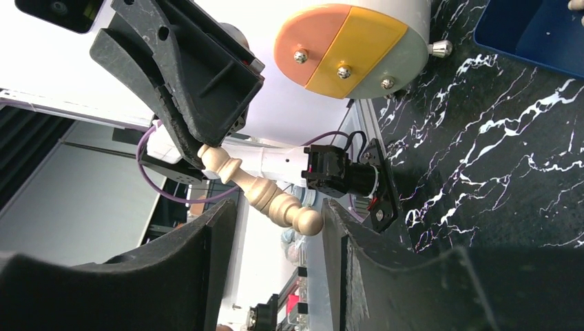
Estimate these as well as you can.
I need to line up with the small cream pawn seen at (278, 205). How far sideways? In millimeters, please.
1 mm to the right, roughly.
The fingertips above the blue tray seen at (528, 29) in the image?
No.
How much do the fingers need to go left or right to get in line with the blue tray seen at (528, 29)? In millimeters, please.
From here, 261 mm to the right.
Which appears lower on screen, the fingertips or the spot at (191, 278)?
The spot at (191, 278) is lower in the 2D image.
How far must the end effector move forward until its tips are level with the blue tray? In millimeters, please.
I'd say 229 mm.
